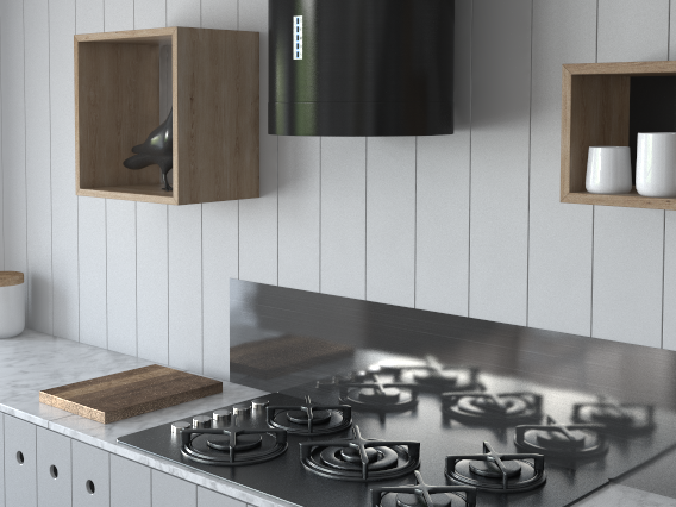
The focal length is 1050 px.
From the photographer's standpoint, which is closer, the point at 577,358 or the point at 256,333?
the point at 577,358

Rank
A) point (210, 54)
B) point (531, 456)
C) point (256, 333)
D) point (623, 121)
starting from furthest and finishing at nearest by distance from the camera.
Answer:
point (256, 333), point (210, 54), point (531, 456), point (623, 121)

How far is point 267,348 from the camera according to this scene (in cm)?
291

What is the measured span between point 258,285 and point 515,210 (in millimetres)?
845

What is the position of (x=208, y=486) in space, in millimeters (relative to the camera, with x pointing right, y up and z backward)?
(-273, -490, -2259)

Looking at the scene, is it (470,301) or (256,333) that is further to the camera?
(256,333)

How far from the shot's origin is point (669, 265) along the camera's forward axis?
84.4 inches

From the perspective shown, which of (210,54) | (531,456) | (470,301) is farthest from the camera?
(210,54)

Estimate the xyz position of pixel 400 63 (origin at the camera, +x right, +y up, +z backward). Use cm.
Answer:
(13, 39, -214)

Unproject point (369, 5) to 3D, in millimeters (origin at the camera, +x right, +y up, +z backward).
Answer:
(63, 504, -2110)

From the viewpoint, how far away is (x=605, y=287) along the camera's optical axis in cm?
224

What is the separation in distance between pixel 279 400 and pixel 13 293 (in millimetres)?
1191

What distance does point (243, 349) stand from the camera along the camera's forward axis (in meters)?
2.98

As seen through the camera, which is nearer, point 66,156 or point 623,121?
point 623,121

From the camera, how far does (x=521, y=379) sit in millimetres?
2395

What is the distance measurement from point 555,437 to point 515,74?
80cm

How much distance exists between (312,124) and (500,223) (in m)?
0.51

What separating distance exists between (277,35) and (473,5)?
0.47 m

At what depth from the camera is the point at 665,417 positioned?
2.19 m

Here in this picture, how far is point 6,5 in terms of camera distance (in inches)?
142

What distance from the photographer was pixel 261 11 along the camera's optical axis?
280 cm

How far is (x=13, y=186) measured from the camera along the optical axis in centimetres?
367

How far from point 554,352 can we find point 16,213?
213 cm
